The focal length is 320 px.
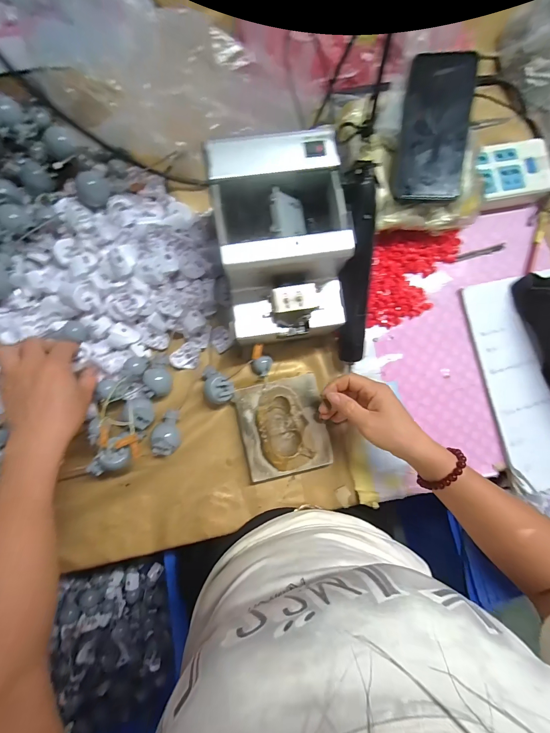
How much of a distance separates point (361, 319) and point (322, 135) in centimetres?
19.1

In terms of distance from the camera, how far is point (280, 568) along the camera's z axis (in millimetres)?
301

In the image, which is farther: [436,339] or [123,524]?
[436,339]

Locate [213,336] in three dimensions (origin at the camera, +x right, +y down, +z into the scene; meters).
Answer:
(-0.081, -0.040, 0.426)

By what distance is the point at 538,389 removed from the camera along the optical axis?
1.490 ft

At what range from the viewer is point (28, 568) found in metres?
0.264

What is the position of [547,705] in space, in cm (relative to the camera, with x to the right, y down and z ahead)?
(13.3, 16.6, 15.7)

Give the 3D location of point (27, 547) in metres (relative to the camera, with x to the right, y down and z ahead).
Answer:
(-0.204, 0.150, 0.266)

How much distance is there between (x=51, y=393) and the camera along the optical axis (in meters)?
0.302

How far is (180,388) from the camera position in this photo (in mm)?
420

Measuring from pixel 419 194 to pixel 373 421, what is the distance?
0.290 m

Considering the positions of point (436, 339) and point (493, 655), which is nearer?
point (493, 655)

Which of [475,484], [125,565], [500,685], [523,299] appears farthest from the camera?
[125,565]

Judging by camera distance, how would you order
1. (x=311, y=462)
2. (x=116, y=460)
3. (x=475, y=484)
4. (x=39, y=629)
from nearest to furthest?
(x=39, y=629) < (x=475, y=484) < (x=116, y=460) < (x=311, y=462)

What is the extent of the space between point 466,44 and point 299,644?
0.847 metres

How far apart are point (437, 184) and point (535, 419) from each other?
13.58 inches

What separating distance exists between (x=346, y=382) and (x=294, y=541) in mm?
178

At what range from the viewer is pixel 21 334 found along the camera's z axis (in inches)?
13.95

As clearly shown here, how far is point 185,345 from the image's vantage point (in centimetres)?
42.0

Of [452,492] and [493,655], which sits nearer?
[493,655]

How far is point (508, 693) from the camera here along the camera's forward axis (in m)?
0.161

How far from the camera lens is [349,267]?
1.190 feet

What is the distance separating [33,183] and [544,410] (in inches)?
29.41
